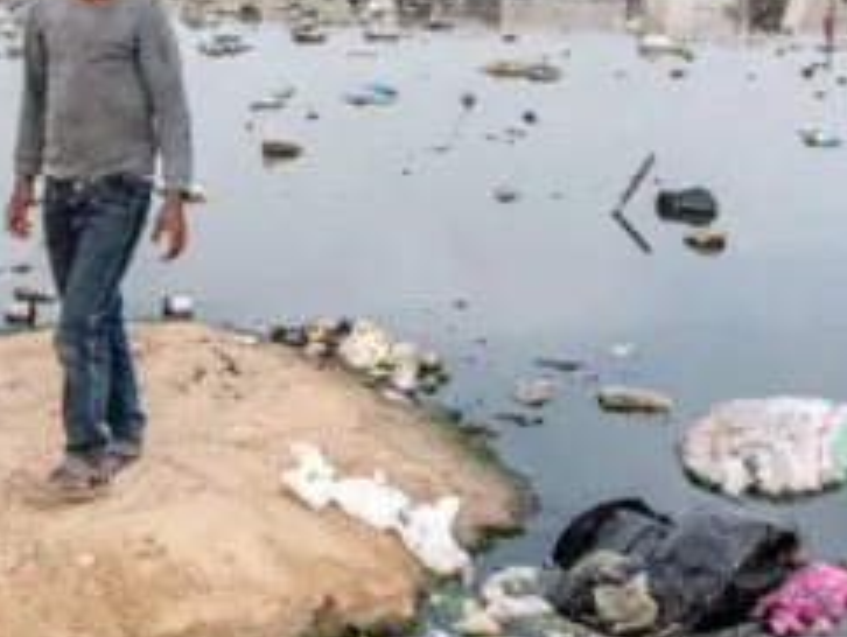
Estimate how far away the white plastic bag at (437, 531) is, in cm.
485.5
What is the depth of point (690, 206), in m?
9.422
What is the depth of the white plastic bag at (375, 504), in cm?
487.5
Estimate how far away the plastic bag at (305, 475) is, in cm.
488.5
